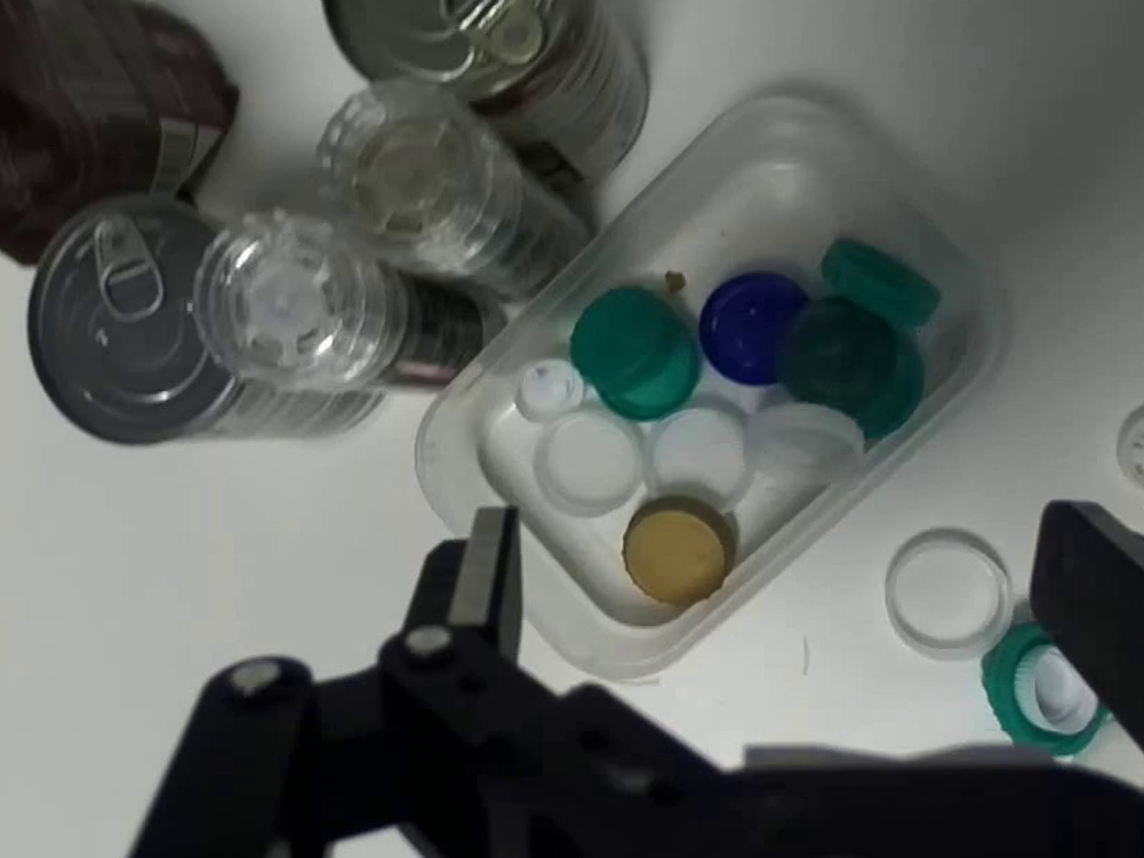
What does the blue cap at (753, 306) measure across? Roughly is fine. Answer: 30 mm
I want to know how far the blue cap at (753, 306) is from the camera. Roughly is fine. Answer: 326 mm
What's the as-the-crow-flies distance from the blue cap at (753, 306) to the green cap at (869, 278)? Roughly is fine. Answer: 39 mm
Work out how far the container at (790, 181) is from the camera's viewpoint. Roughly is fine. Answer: 338 mm
